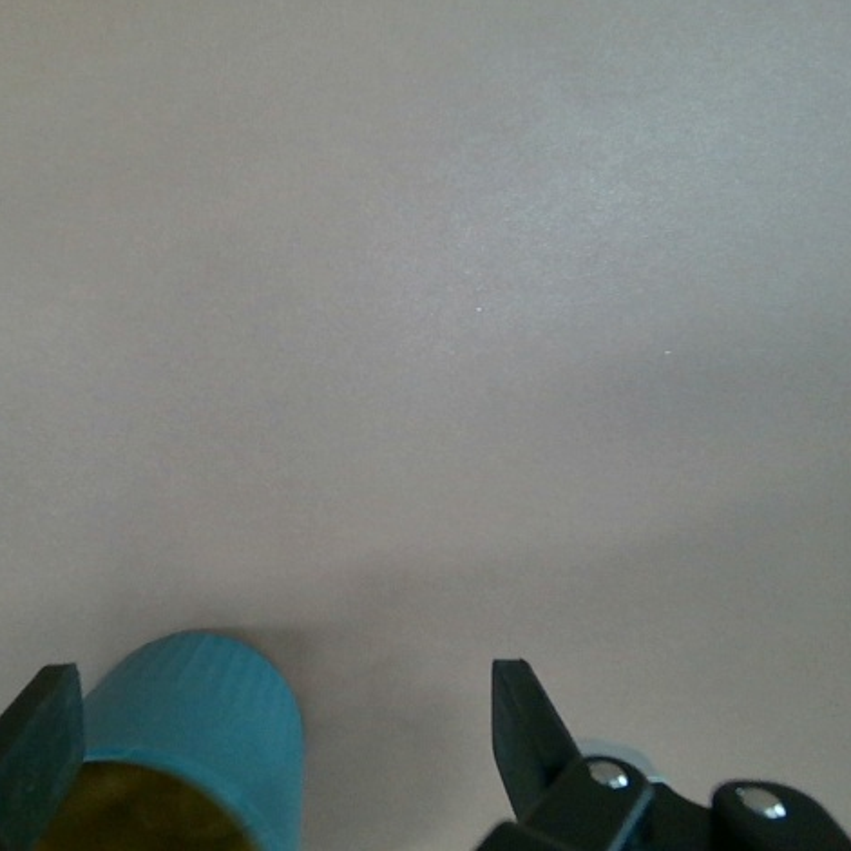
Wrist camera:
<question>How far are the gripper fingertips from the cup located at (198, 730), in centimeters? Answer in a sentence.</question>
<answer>From the fingertips, the distance to the cup located at (198, 730) comes to 4.2 cm.</answer>
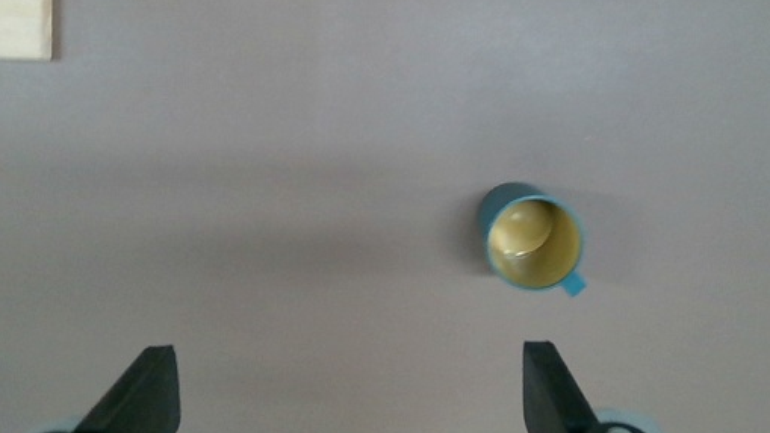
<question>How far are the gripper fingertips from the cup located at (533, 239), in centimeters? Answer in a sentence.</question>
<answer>From the fingertips, the distance to the cup located at (533, 239) comes to 44.3 cm.</answer>
